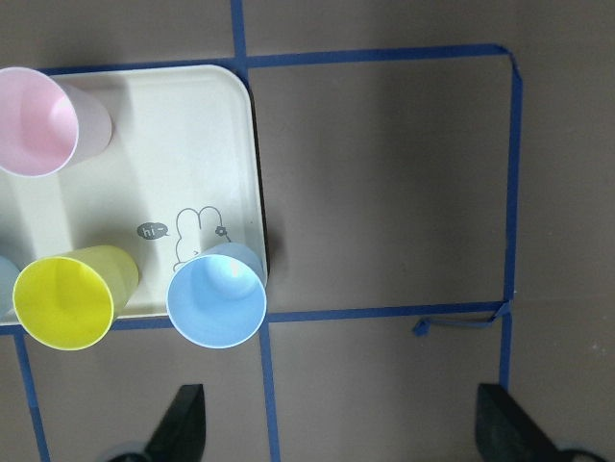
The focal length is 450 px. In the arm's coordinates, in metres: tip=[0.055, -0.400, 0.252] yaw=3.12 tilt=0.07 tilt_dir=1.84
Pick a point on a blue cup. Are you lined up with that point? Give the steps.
Blue cup: at (216, 298)
Where the gripper would land: (319, 243)
Gap right in the picture ≈ -0.097 m
Gap up in the picture ≈ -0.046 m
Picture right, in the arm's axes = (cos(yaw), sin(yaw)) = (cos(3.12), sin(3.12)) = (-1.000, 0.022)
Picture up, in the arm's axes = (-sin(yaw), cos(yaw)) = (-0.022, -1.000)
Move = gap right · picture right + gap up · picture up = -0.097 · (-1.000, 0.022) + (-0.046) · (-0.022, -1.000) = (0.098, 0.044) m
Goal = tip + move = (0.055, -0.400) + (0.098, 0.044) = (0.153, -0.356) m
Distance to move = √(0.098² + 0.044²) = 0.107 m
Lined up (within 0.02 m)? 0.107 ≥ 0.02, so no
